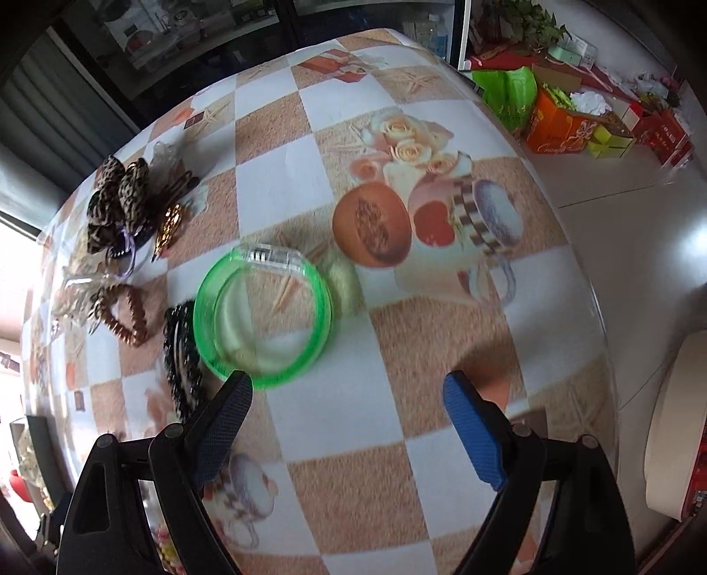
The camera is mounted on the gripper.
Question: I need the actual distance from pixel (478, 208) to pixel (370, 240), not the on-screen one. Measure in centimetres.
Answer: 6.2 centimetres

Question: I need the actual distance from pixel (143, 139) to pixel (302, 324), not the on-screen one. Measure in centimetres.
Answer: 33.1 centimetres

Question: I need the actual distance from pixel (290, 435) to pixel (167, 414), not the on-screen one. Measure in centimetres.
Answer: 8.8 centimetres

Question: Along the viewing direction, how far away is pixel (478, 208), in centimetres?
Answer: 12.9 centimetres

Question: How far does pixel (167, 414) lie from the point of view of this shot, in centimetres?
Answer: 13.7 centimetres

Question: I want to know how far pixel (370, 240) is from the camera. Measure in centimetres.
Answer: 13.9 centimetres

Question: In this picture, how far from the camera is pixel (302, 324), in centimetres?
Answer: 13.7 centimetres

